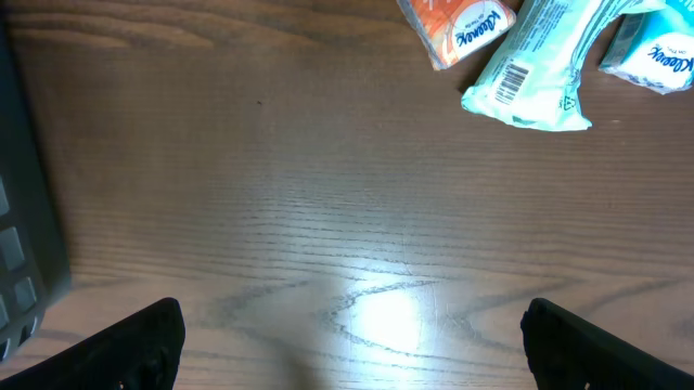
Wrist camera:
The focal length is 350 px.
how far is the barcode at 514,72 off the gripper centerline, left or right in cm?
Should be 10.2 centimetres right.

What horizontal-and-vertical displacement aligns the gripper with the orange packet in cm?
Approximately 6.4 centimetres right and 7.2 centimetres up.

Depth estimate for the orange packet, please. In cm, please.
About 20.8 centimetres.

